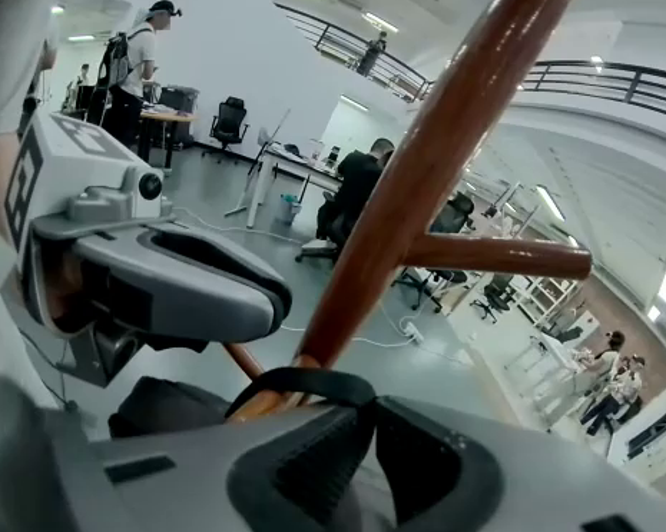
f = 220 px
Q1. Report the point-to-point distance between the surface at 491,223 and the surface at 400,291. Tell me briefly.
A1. Best guess: 4.5 ft.

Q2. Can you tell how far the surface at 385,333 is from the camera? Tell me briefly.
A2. 5.5 ft or so.

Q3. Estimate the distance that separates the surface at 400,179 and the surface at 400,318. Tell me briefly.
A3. About 6.5 ft.

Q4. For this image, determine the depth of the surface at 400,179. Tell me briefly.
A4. Its depth is about 0.3 ft.

